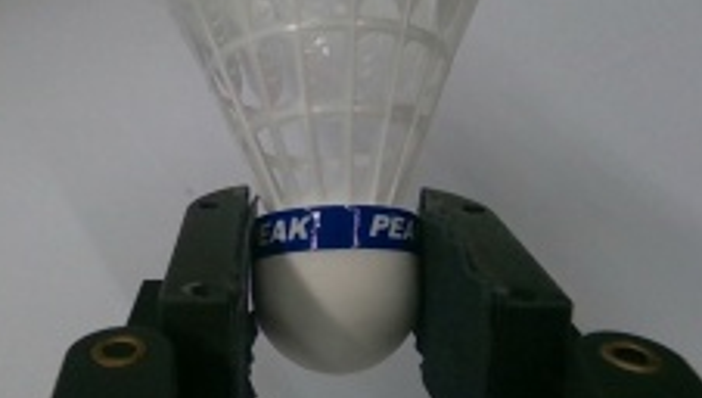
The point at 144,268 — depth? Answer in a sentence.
The distance between the lens and the point at 144,268 is 17.8 centimeters.
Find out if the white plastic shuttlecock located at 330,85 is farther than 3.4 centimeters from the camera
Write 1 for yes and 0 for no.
1
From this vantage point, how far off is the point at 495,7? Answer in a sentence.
Measured from the camera, the point at 495,7 is 22.5 centimeters away.
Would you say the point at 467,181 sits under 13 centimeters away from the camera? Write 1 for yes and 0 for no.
0
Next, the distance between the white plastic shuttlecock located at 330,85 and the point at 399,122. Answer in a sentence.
distance from the white plastic shuttlecock located at 330,85 to the point at 399,122 is roughly 1.0 centimeters
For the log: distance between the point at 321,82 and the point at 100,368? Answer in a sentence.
Between the point at 321,82 and the point at 100,368, the distance is 3.9 centimeters.
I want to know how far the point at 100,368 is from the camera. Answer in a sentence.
In this image, the depth of the point at 100,368 is roughly 6.1 centimeters.
